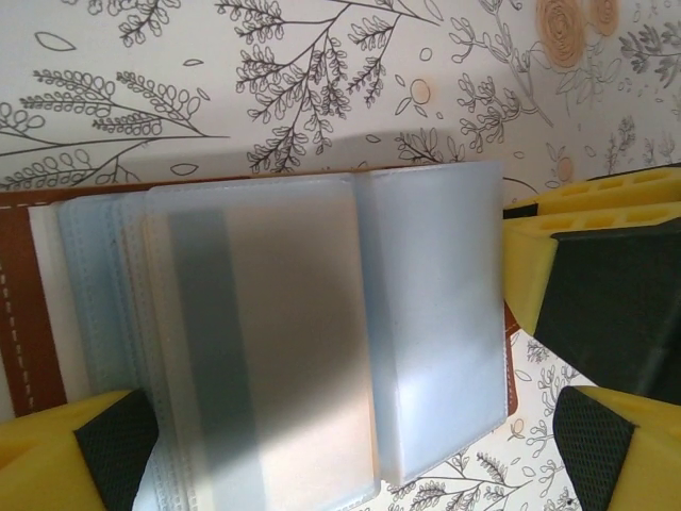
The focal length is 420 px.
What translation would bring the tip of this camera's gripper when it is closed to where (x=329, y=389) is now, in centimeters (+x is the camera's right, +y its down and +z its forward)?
(-0.6, 0.1, 1.8)

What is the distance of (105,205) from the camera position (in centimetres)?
8.6

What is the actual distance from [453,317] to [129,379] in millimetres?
93

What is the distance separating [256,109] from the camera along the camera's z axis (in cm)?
11.5

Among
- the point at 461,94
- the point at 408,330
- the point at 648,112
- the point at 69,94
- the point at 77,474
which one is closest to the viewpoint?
the point at 77,474

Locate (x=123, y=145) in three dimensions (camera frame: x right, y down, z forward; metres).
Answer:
(-0.053, -0.027, 0.098)

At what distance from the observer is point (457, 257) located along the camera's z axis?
5.16 inches

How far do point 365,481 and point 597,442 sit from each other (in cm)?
6.7

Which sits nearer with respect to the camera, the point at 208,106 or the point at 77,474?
the point at 77,474

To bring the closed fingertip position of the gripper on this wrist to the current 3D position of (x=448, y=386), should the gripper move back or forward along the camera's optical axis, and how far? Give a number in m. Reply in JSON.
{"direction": "forward", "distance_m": 0.040}

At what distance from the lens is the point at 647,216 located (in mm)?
114

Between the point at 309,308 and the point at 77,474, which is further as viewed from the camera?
the point at 309,308

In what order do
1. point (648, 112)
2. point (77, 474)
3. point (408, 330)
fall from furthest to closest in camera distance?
point (648, 112) → point (408, 330) → point (77, 474)

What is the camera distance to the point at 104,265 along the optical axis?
8.8cm

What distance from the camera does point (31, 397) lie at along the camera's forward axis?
88mm

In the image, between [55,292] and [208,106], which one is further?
[208,106]

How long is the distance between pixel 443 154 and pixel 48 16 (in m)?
0.121

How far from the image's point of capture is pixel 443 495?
0.162 metres

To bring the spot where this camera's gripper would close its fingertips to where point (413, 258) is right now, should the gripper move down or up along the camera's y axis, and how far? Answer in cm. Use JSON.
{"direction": "up", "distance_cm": 3.4}

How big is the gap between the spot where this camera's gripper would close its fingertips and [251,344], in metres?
0.028

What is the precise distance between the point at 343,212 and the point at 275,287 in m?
0.027

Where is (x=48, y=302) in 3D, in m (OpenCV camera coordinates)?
(-0.063, 0.010, 0.087)

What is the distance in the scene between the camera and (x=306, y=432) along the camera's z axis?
0.109 m

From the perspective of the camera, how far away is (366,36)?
133 millimetres

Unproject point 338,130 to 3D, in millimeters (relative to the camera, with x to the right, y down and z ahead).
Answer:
(-2, -39, 129)

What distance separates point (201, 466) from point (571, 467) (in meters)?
0.082
